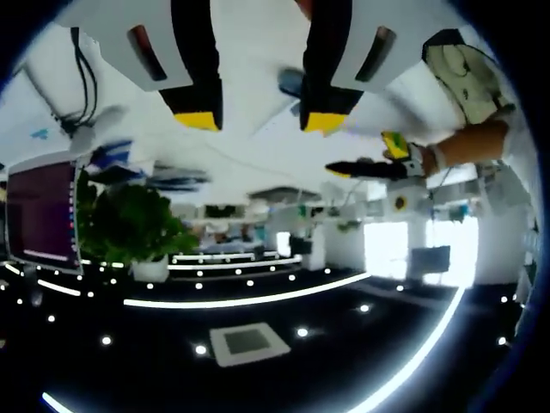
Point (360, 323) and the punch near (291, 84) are 3.92 metres apart.
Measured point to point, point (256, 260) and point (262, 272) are 0.43 metres apart.
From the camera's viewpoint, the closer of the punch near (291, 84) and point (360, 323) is the punch near (291, 84).
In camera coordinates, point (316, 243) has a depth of 6.09 metres.
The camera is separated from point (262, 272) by 5.69 metres.
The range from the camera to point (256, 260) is 5.67 metres.
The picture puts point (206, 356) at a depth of 2.01 metres.
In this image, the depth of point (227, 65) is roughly 0.15 metres.
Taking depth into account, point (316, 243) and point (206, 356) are 4.99 metres apart.
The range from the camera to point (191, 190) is 0.61 metres.
